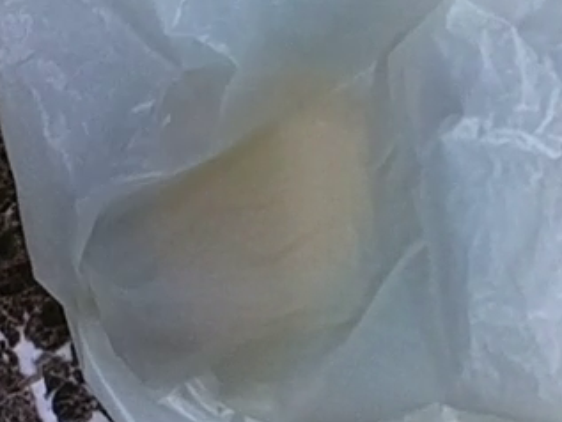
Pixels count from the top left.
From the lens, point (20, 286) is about 16.9 centimetres away.
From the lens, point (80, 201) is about 17.3 centimetres away.
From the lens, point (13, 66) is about 16.8 centimetres away.
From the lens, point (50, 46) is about 16.9 centimetres away.
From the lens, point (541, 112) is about 10.1 centimetres away.
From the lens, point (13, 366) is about 16.4 centimetres away.
